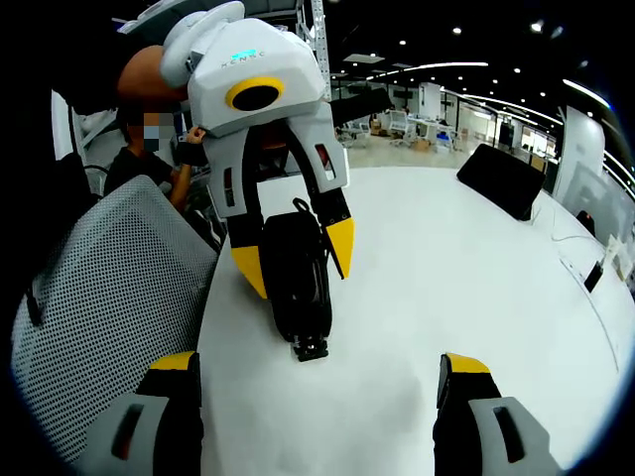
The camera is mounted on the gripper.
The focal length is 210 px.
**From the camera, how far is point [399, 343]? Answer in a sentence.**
The z-distance from the camera to point [399, 343] is 15.5 cm.

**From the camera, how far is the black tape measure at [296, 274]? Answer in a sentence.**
The z-distance from the camera to the black tape measure at [296, 274] is 13.6 cm.

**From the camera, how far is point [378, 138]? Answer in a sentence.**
The z-distance from the camera to point [378, 138] is 372.1 cm.

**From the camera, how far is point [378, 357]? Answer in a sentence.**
The z-distance from the camera to point [378, 357] is 14.8 cm.

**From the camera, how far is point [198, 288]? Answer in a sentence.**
The z-distance from the camera to point [198, 288] is 23.5 cm.

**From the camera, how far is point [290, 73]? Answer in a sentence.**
The z-distance from the camera to point [290, 73] is 8.2 cm.

